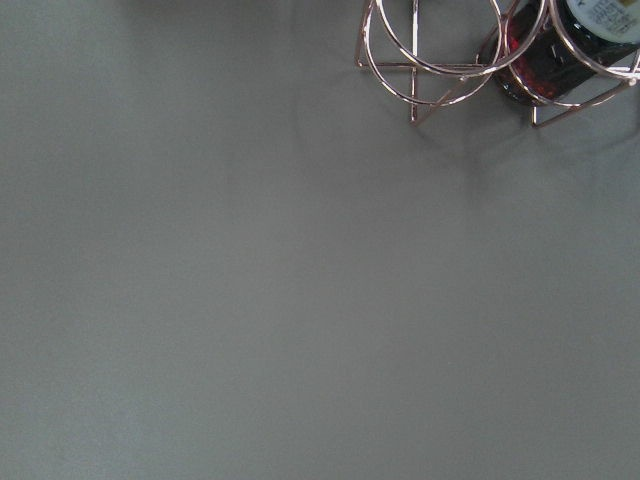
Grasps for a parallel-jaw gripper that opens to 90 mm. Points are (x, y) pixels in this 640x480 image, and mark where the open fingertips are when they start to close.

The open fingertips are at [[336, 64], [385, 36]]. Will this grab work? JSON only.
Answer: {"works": true}

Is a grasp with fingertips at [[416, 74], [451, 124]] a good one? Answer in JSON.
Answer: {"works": true}

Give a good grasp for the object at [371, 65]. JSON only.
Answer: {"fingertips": [[375, 103], [399, 72]]}

